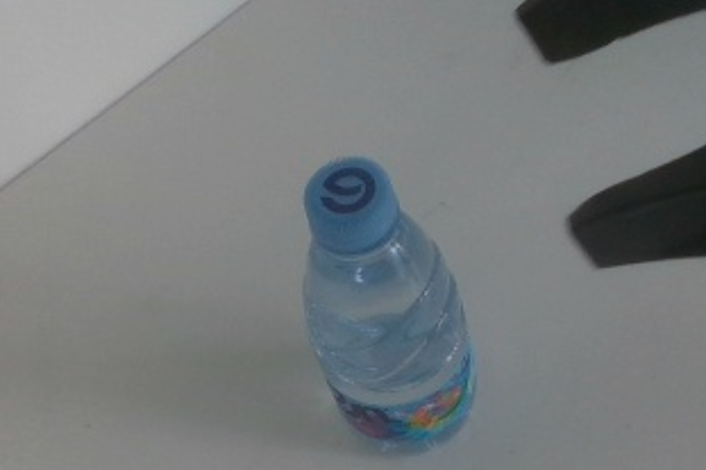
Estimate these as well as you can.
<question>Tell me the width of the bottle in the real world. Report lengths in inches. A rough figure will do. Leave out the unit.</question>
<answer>2</answer>
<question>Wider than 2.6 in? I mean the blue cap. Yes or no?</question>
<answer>no</answer>
